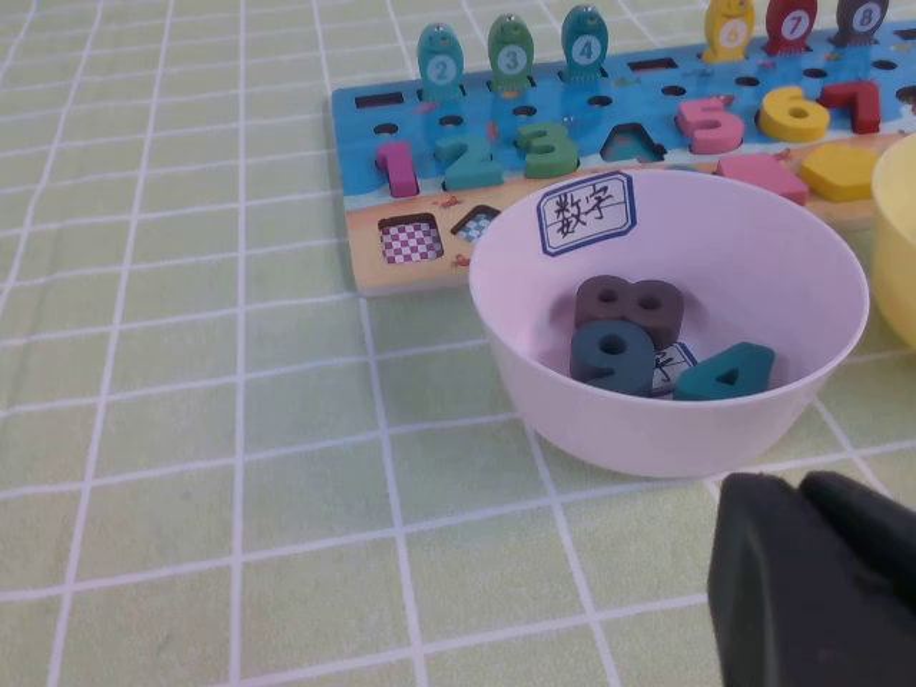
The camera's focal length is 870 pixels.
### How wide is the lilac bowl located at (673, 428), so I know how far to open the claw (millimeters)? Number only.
110

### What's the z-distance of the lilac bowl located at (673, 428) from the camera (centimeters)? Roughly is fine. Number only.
24

